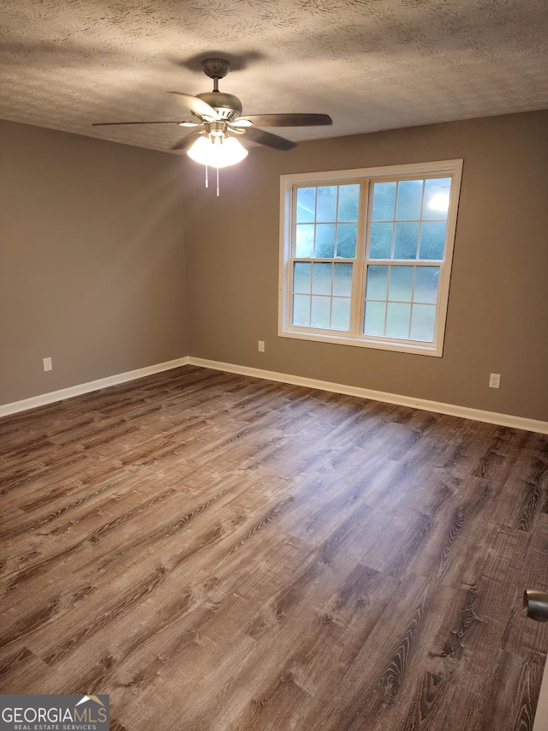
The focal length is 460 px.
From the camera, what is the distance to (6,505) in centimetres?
267

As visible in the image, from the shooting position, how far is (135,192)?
491cm

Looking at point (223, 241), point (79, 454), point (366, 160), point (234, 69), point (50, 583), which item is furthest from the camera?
point (223, 241)

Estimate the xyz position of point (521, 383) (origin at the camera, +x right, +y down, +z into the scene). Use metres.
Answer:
(2.08, 0.15, 3.85)

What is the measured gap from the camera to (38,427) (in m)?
3.81

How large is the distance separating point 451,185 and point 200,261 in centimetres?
290

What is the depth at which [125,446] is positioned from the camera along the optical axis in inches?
137

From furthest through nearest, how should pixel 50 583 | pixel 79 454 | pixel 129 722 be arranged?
pixel 79 454, pixel 50 583, pixel 129 722

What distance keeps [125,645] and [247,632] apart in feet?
1.53

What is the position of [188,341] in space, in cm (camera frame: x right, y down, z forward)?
(-110, -31, 589)

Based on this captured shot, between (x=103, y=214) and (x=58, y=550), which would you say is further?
(x=103, y=214)

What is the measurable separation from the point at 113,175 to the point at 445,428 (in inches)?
159

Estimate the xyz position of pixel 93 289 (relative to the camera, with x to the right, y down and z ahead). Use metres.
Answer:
(-1.84, -0.78, 4.66)

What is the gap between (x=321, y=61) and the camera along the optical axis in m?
2.54

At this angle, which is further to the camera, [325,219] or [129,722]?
[325,219]

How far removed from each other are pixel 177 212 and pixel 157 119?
1.68 meters

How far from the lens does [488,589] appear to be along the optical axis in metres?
2.06

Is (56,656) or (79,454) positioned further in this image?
(79,454)

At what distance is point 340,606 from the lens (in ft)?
6.41

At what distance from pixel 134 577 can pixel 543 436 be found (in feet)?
10.9

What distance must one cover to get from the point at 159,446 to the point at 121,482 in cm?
57

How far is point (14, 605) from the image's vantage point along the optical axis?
1925 millimetres

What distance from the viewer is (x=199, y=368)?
225 inches
